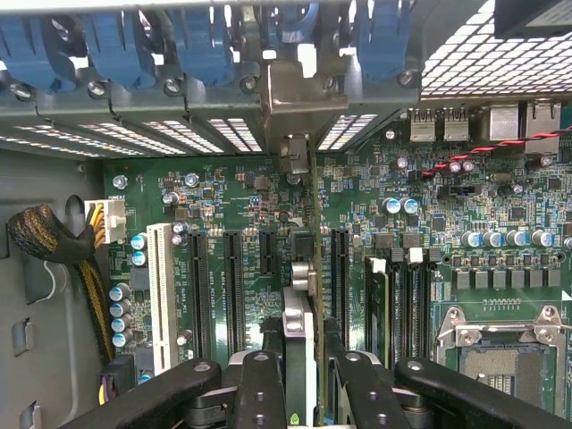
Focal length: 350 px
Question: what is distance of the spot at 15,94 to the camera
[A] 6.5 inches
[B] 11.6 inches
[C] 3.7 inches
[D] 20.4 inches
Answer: [C]

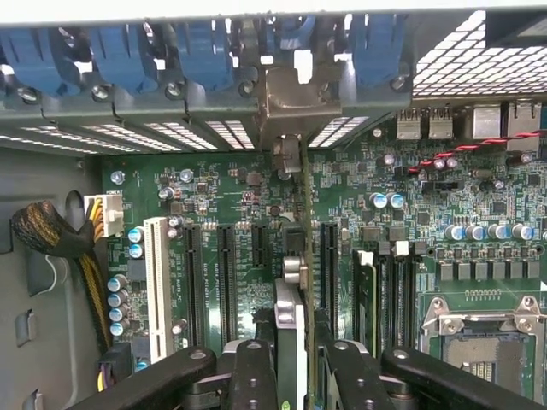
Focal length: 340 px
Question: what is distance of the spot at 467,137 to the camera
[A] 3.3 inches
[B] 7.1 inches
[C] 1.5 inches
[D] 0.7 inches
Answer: [B]

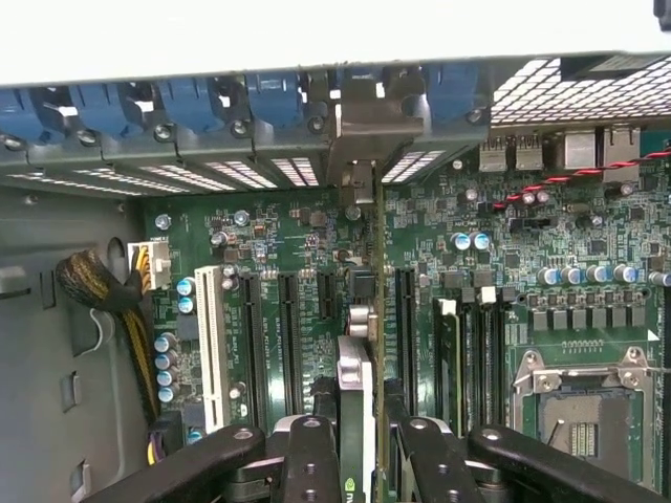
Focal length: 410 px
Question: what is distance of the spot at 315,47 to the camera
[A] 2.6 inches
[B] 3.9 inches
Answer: [A]

